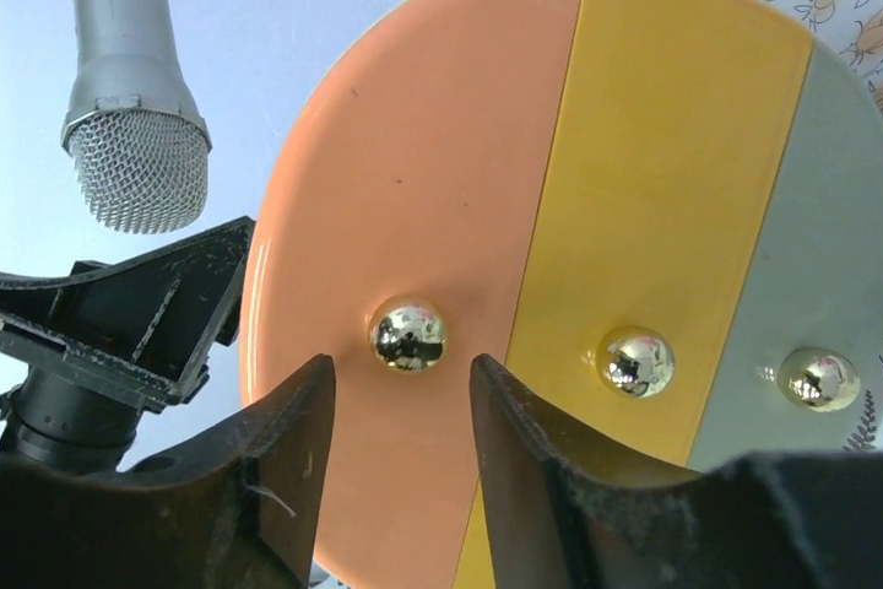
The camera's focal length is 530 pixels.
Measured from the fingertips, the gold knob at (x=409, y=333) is 1.1 cm away.
